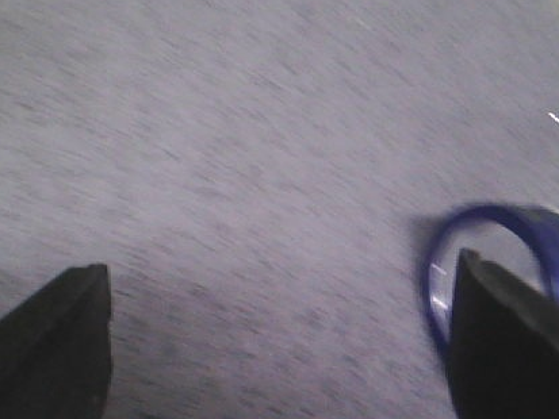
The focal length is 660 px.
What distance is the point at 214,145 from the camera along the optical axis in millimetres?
298

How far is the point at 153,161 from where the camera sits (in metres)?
0.283

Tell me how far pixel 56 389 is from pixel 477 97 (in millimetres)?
335

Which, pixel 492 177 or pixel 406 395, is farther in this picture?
pixel 492 177

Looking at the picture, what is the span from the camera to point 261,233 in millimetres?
290

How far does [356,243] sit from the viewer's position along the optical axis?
1.008 ft

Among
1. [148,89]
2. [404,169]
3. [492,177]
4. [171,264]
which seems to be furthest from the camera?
[492,177]

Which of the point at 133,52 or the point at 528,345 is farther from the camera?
the point at 133,52

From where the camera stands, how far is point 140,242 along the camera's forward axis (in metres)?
0.267

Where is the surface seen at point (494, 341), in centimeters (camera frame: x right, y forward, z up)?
(3.1, 9.8, -1.9)

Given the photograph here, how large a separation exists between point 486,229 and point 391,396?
10.2 cm

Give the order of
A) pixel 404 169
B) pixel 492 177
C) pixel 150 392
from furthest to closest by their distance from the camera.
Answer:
1. pixel 492 177
2. pixel 404 169
3. pixel 150 392

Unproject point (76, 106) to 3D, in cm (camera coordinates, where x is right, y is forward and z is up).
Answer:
(-8.6, 27.9, 4.4)

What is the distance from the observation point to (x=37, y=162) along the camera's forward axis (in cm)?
26.3

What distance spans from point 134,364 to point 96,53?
0.448 feet

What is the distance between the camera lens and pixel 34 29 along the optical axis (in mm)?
286

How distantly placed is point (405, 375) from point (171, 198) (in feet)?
0.409

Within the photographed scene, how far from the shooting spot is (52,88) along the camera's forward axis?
0.911ft

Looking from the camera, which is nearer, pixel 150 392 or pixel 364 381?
pixel 150 392

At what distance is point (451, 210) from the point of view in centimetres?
33.8

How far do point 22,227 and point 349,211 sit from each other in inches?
5.64

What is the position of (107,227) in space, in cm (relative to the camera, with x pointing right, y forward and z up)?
(-6.8, 26.4, -0.7)

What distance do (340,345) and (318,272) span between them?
1.25 inches
